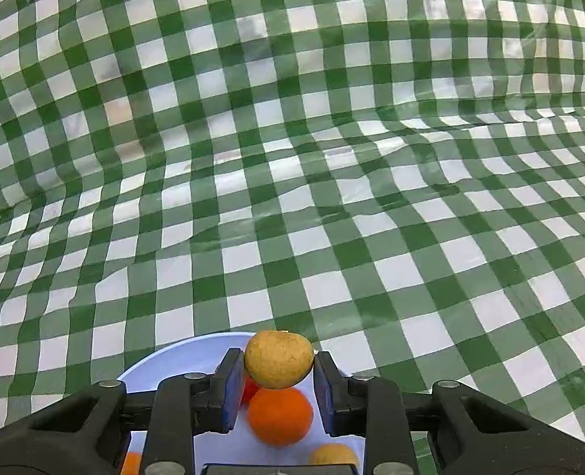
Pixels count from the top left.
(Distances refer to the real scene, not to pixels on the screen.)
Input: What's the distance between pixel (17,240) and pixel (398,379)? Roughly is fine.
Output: Measured in 3D, the distance from pixel (17,240) to pixel (398,379) is 0.46m.
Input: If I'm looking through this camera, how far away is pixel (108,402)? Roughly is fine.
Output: The distance between the lens and pixel (108,402) is 0.08m.
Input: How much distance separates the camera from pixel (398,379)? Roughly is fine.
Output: The camera sees pixel (398,379) at a depth of 0.24m.
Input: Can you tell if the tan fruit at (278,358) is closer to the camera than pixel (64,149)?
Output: Yes
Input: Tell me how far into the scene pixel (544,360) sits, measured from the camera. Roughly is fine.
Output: The picture puts pixel (544,360) at a depth of 0.23m.
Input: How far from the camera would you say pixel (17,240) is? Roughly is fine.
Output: Pixel (17,240) appears at a camera distance of 0.40m.
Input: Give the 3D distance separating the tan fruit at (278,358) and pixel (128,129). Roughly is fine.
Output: The distance of the tan fruit at (278,358) from pixel (128,129) is about 0.41m.
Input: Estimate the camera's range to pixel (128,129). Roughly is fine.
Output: From the viewpoint of this photo, pixel (128,129) is 0.44m away.
